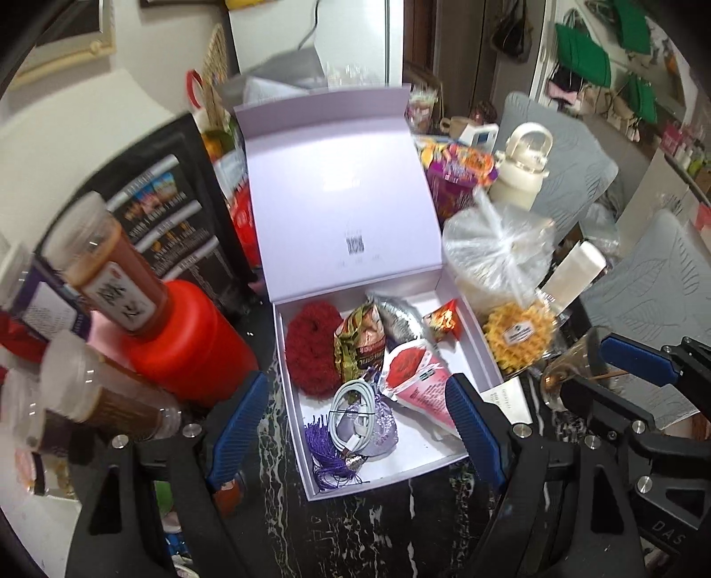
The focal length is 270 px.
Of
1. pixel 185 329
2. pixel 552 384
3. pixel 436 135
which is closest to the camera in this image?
pixel 185 329

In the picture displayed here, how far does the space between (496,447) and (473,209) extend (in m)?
0.342

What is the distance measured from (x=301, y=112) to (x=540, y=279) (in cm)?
36.7

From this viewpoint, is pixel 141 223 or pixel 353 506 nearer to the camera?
pixel 141 223

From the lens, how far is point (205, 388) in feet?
0.749

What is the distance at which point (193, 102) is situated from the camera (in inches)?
18.35

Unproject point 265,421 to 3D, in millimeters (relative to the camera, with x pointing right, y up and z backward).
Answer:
(-106, -144, -292)

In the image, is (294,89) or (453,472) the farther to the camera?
(294,89)

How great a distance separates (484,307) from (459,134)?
0.516 metres

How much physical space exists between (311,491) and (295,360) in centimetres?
13.9

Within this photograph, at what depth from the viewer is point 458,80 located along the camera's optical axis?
2184 mm

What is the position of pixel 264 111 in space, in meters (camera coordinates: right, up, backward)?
(-0.110, 0.231, -0.262)

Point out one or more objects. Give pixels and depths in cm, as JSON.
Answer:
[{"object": "red canister", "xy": [187, 343], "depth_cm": 19.0}]

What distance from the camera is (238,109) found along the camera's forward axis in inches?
9.67

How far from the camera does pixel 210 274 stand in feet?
0.918

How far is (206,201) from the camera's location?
0.234m

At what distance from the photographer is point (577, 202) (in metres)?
0.424

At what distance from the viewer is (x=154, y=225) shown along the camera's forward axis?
0.680 ft
